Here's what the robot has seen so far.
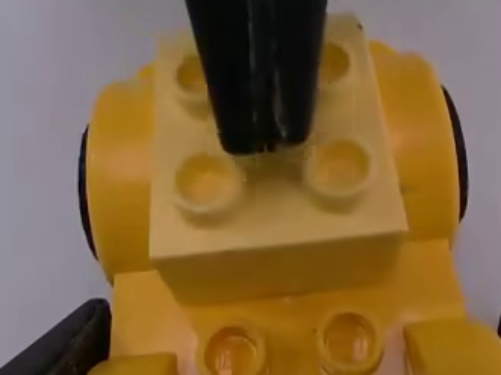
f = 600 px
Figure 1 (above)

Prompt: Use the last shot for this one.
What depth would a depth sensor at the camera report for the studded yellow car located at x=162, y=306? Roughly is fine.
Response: About 87 mm

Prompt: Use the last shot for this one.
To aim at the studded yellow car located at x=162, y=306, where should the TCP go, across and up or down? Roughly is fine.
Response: Left 22 mm, up 10 mm

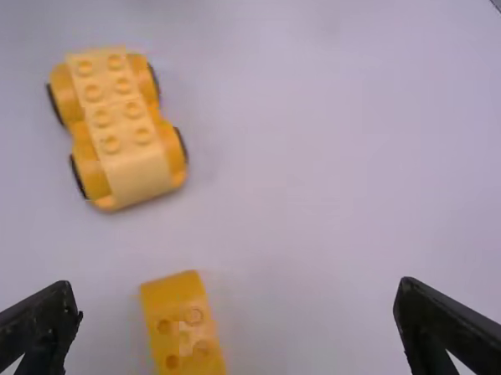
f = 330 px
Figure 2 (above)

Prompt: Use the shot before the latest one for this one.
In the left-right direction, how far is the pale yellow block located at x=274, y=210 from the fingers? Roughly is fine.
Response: Left 5 mm

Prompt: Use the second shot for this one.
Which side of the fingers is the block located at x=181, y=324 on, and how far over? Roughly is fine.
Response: Left 26 mm

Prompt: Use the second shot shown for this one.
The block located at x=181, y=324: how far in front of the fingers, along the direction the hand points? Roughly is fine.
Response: About 39 mm

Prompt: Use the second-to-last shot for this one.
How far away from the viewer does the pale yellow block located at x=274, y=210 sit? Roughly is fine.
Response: About 76 mm

